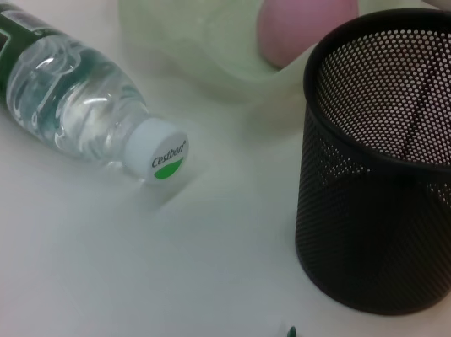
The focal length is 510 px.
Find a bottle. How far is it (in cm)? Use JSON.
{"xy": [71, 93], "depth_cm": 25.4}
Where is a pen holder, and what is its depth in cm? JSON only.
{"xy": [391, 168], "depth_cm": 15.6}
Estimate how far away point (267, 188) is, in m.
0.280
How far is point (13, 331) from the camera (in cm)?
24.0
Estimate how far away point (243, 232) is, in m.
0.263
